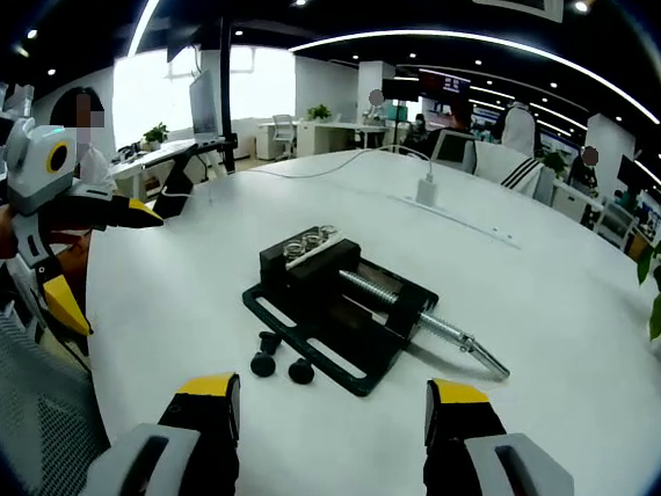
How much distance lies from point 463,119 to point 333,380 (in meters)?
2.305

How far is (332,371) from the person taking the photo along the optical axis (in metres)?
0.164

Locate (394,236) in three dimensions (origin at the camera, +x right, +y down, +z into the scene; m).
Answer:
(0.095, -0.017, 0.355)

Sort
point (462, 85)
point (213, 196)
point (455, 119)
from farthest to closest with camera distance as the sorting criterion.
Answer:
1. point (462, 85)
2. point (455, 119)
3. point (213, 196)

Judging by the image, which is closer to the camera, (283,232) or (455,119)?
(283,232)

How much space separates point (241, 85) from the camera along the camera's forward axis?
3834 millimetres

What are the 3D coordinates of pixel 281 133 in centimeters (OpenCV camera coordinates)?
(-91.7, -216.0, 421.3)

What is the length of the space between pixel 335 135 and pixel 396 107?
117.5 cm

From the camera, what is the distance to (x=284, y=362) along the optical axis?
0.569 feet

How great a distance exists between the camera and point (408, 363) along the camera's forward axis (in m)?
0.174

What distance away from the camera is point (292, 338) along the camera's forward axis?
0.187m

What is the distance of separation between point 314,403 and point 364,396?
0.036 metres

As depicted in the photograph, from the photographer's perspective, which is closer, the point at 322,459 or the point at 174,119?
the point at 322,459

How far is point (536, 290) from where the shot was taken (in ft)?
0.826

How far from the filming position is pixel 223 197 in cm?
49.1

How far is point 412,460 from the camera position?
4.12 inches

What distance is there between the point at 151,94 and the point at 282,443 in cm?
486.8

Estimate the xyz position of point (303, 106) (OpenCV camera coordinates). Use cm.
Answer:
(-60.2, -320.8, 485.3)

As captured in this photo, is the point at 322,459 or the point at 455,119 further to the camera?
the point at 455,119

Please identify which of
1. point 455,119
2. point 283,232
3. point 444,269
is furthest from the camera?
point 455,119

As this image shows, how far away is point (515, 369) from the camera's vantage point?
0.156 m

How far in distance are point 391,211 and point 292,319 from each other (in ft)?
0.999

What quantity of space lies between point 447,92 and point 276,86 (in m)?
3.598
